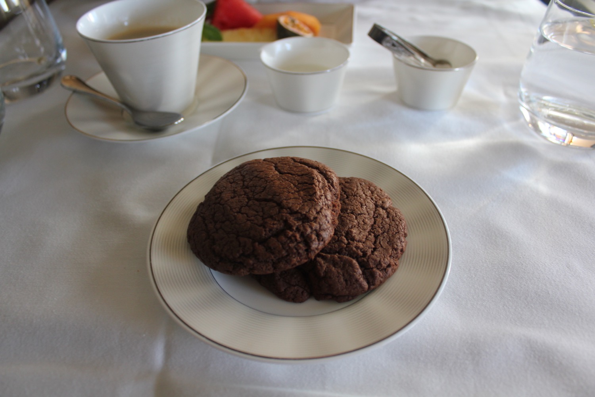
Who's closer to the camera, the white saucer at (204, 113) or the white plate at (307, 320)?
white plate
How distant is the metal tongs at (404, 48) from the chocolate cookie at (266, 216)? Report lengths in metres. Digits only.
0.21
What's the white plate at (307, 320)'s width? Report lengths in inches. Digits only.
6
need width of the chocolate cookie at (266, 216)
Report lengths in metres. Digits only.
0.08
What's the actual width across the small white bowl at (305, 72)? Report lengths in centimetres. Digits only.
7
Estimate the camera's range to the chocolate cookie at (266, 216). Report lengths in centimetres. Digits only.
23
